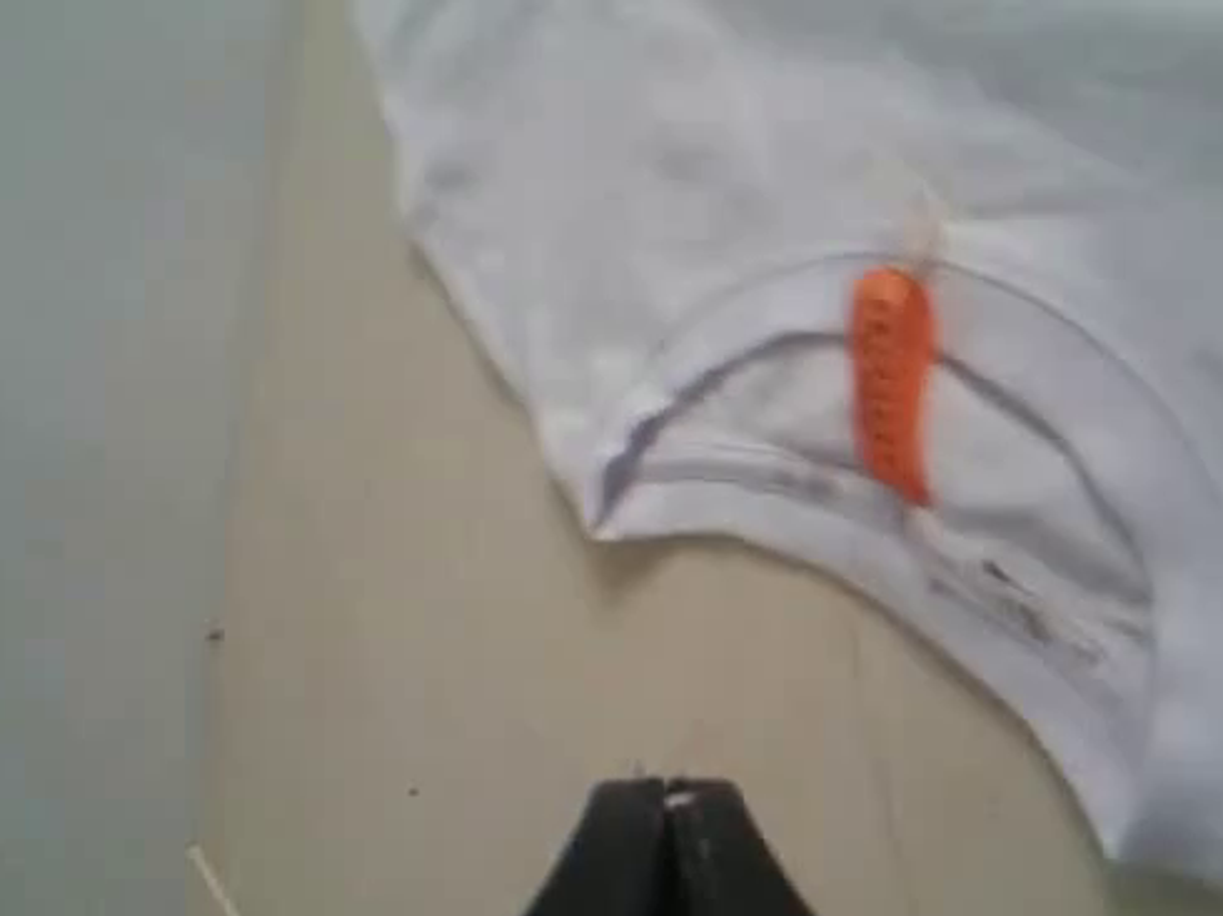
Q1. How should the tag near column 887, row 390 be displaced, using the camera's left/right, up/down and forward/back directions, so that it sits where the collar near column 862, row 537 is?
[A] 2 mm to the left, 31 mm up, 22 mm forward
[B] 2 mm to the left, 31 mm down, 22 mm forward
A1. B

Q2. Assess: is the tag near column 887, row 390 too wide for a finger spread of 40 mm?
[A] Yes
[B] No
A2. B

